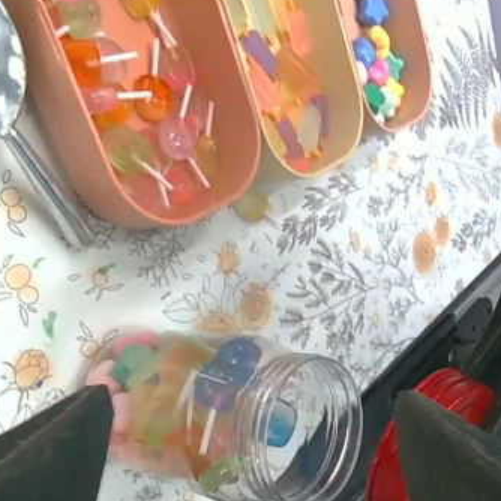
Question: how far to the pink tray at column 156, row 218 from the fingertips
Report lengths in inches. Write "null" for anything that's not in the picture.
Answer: 6.0 in

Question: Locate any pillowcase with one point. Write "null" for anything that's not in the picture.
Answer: null

